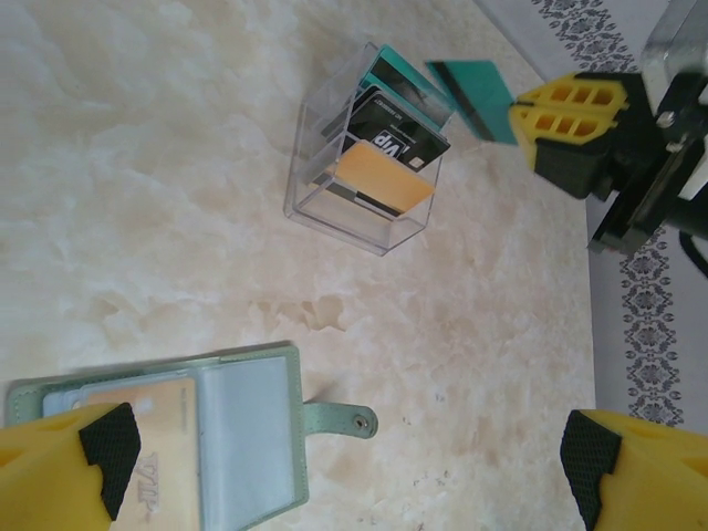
**Question:** Length of the straight line joining the plain orange card seen at [382, 183] and the spot at pixel [470, 20] in centimetres? Return JSON.
**Answer:** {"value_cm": 35.4}

**Question:** the camera and the thin teal card seen at [470, 99] more than 10 centimetres apart? Return JSON.
**Answer:** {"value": true}

**Question:** Which one is farther, camera-wise: the spot at pixel [552, 350] or the spot at pixel [230, 84]? Return JSON.
**Answer:** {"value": "spot at pixel [552, 350]"}

**Question:** Looking from the camera, how much further away is the plain orange card seen at [382, 183] than the spot at pixel [75, 100] in centimetres? Return JSON.
**Answer:** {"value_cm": 10.2}

**Question:** The spot at pixel [470, 20] or the spot at pixel [308, 120], which one's closer? Return JSON.
**Answer:** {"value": "spot at pixel [308, 120]"}

